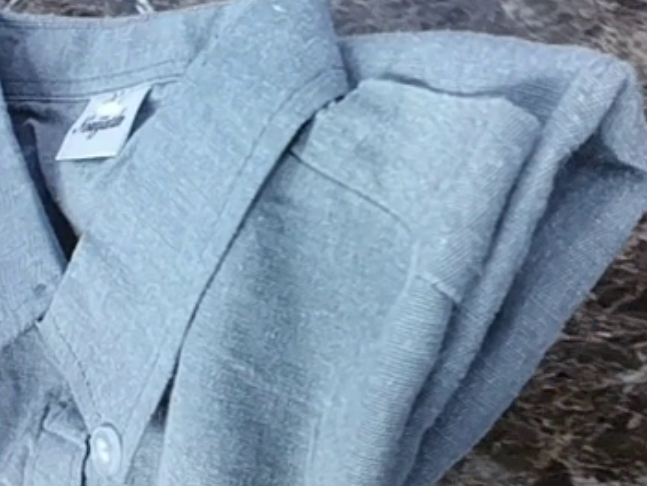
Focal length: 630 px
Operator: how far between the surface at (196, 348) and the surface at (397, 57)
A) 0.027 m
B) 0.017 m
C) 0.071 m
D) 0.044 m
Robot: C
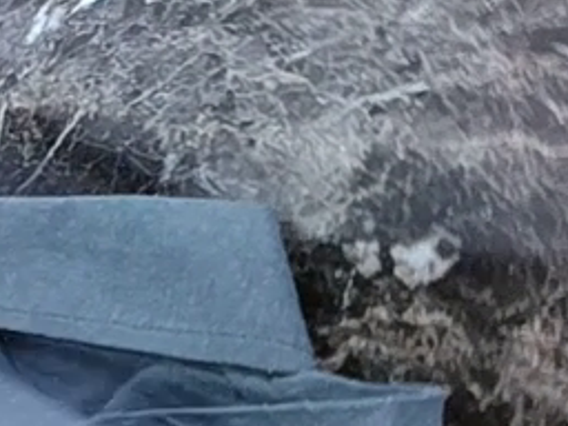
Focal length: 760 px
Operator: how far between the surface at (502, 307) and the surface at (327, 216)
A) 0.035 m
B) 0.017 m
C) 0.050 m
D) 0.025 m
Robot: C
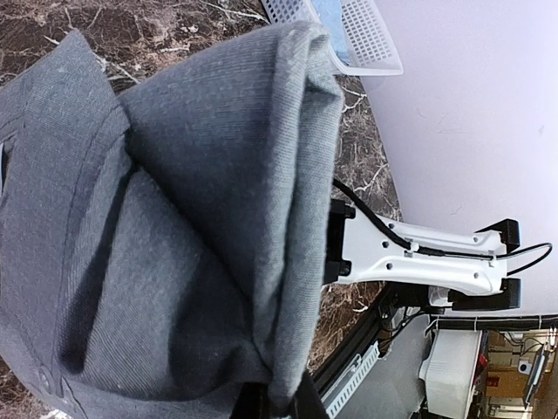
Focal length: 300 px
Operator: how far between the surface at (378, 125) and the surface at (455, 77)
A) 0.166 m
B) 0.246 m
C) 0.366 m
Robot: B
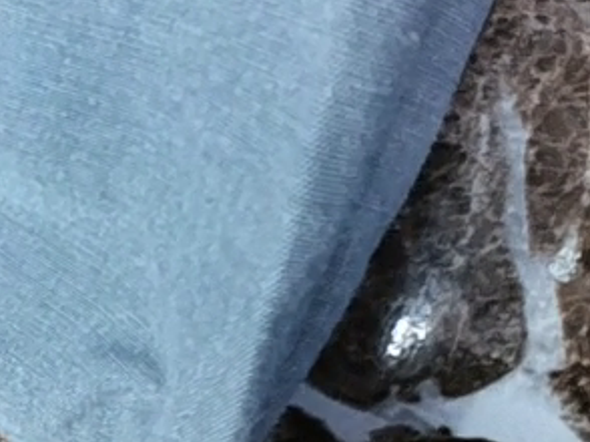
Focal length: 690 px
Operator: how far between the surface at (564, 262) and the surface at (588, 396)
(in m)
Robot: 0.019 m.
